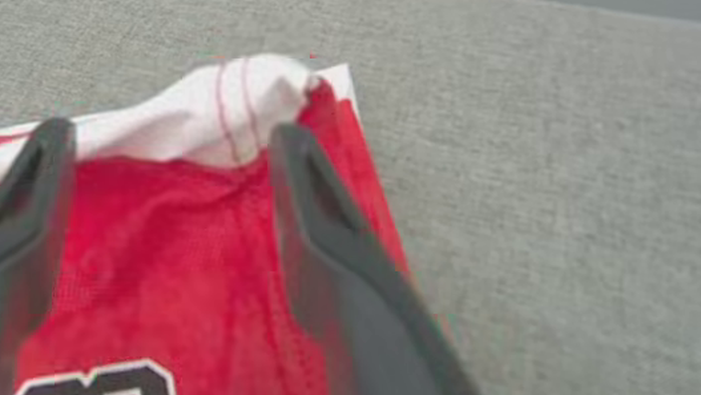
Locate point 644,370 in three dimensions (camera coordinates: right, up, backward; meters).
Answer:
(0.057, -0.034, -0.155)

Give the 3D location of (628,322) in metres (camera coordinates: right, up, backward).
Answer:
(0.057, -0.025, -0.160)

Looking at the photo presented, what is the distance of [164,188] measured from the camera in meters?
0.169

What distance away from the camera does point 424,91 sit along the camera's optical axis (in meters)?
0.192

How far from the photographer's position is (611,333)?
0.158 metres

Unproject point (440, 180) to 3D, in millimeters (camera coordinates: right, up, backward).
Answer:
(22, 5, -176)

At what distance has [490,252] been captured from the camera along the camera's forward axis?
0.544ft

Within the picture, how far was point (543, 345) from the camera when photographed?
15.6cm

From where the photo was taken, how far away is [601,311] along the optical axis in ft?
0.527

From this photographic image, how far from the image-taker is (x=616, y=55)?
203 mm

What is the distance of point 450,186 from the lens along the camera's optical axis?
175mm

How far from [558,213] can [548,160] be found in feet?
0.051

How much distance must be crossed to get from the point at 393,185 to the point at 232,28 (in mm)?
77

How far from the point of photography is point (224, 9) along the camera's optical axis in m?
0.211

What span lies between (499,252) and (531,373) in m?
0.027
